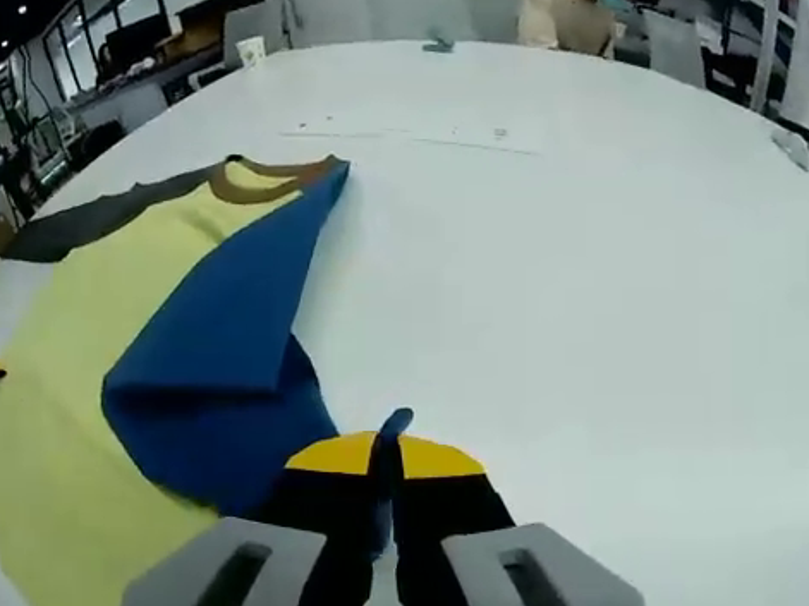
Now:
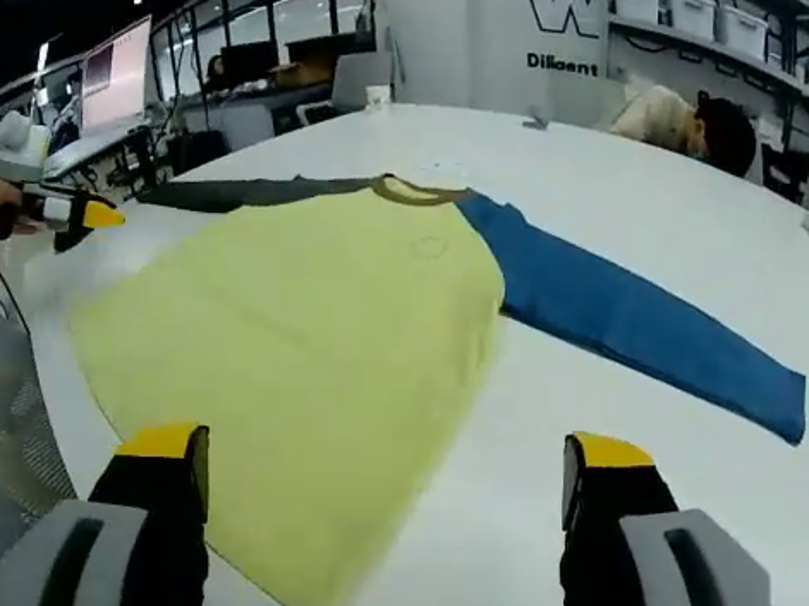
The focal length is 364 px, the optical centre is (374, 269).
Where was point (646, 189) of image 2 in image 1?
[589, 112]
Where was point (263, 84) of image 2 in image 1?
[150, 62]
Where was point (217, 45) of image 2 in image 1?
[106, 32]
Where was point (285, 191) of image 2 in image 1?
[122, 208]
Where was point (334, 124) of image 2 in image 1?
[205, 94]
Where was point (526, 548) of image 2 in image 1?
out of view
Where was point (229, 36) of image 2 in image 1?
[119, 19]
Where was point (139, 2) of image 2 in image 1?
[25, 9]
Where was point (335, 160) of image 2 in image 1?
[187, 146]
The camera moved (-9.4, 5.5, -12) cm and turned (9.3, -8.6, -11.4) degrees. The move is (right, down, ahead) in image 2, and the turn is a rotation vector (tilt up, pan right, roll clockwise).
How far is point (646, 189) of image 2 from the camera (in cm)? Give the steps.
Match in image 1: (589, 112)
Lens distortion: too large to triangulate
Depth ≈ 47.4 cm
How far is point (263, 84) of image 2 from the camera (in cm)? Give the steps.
Match in image 1: (150, 62)
Lens distortion: too large to triangulate
Depth ≈ 214.6 cm
